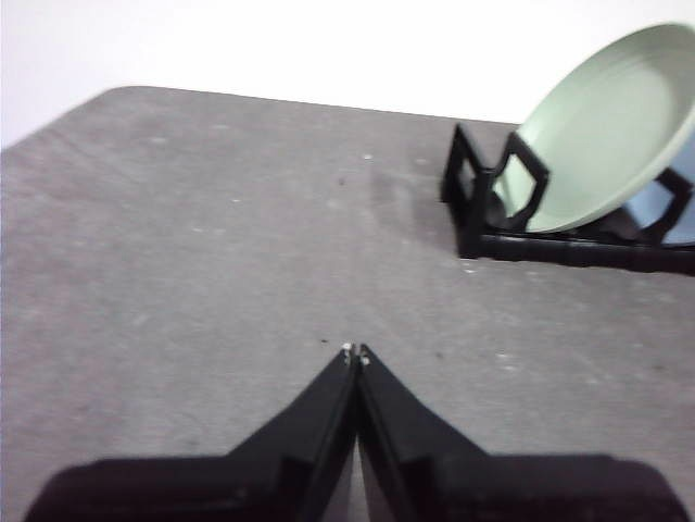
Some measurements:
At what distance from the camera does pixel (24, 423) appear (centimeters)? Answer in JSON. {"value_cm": 24.2}
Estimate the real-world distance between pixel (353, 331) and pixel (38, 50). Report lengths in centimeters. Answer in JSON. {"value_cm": 69.3}
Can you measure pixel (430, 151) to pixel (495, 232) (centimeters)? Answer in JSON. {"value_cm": 23.9}
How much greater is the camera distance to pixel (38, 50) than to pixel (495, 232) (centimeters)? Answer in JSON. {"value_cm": 29.7}
